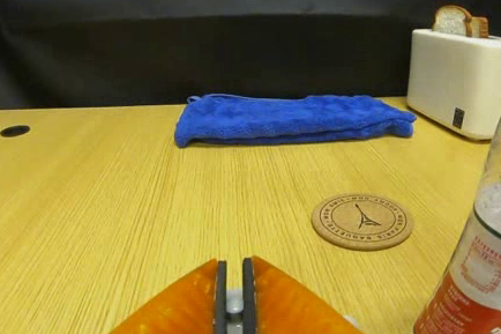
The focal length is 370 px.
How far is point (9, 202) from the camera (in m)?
0.320
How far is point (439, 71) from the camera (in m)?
0.496
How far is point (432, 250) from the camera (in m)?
0.247
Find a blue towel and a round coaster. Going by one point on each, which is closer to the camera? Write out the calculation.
Blue towel: pixel (224, 119), depth ~ 52.1 cm
Round coaster: pixel (363, 220), depth ~ 29.6 cm
Compare the depths: 29.6 < 52.1
Answer: round coaster
